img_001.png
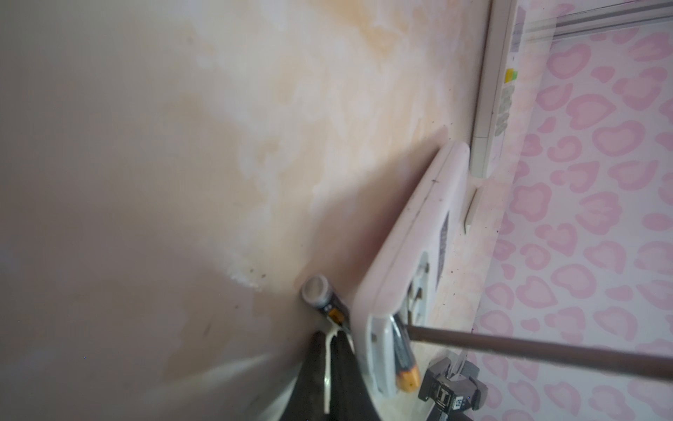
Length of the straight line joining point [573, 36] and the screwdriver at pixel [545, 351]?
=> 32.0 in
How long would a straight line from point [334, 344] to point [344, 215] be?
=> 1.8 in
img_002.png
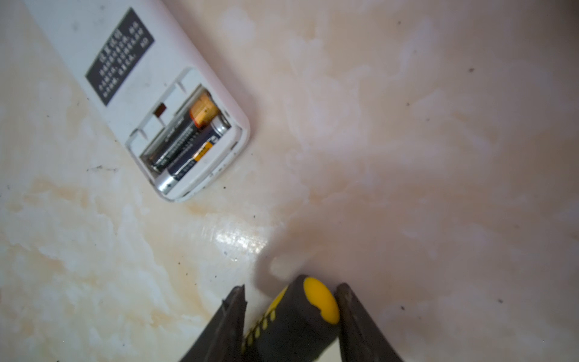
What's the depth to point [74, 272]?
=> 5.3 in
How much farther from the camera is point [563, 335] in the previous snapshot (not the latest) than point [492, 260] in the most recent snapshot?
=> 18.4 in
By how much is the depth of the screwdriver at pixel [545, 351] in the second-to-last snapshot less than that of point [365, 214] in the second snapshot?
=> 1.1 in
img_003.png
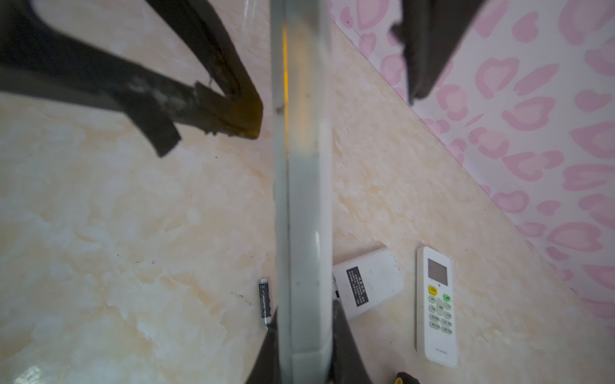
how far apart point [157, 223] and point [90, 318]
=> 3.1 in
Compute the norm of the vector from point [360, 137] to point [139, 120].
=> 13.7 in
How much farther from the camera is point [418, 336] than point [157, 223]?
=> 2.4 in
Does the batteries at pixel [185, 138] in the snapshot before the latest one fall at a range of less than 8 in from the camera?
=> yes
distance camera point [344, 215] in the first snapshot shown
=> 3.6 in
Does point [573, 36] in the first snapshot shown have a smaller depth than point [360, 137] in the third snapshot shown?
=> no
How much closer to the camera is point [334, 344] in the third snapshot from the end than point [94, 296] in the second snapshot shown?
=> 1.9 in
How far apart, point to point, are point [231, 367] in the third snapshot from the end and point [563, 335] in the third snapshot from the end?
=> 31.1 in
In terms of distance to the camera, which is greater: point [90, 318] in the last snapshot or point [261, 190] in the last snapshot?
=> point [261, 190] in the last snapshot
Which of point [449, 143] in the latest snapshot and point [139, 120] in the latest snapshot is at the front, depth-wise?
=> point [139, 120] in the latest snapshot
